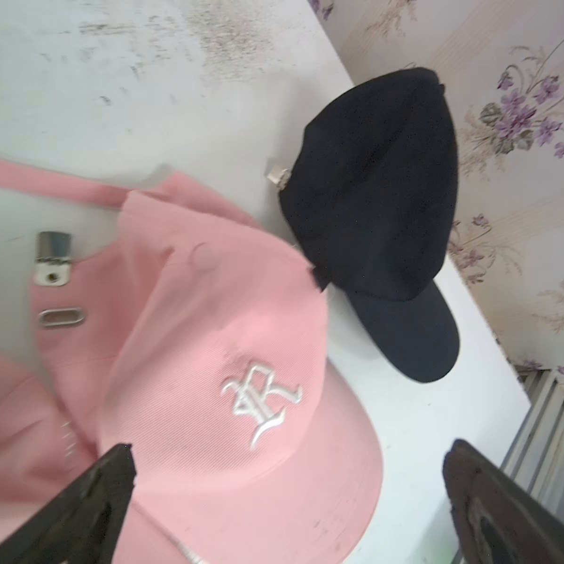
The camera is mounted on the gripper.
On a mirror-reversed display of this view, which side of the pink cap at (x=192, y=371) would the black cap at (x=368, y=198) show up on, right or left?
left
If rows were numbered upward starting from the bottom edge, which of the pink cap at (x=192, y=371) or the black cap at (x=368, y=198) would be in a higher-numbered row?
the black cap
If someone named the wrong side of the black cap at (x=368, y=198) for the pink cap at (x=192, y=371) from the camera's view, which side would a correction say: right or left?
left
